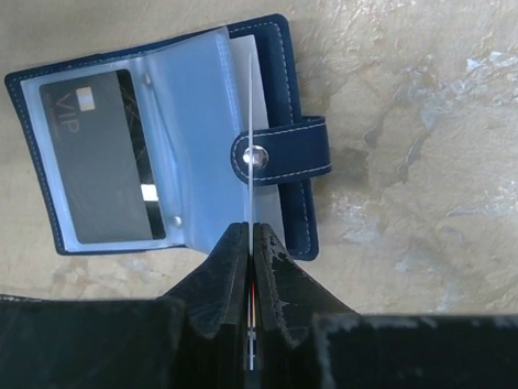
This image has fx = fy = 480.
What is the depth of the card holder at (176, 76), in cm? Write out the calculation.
Real span ≈ 10.0 cm
Opposite edges: (152, 44), (198, 249)
Span in the image = √((198 - 152)² + (249 - 44)²) = 210 px
Depth = focal length × real span / span in the image = 480 × 10.0 / 210 = 22.9 cm
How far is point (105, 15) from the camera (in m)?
0.23
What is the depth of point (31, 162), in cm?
26.6
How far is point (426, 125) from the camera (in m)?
0.21
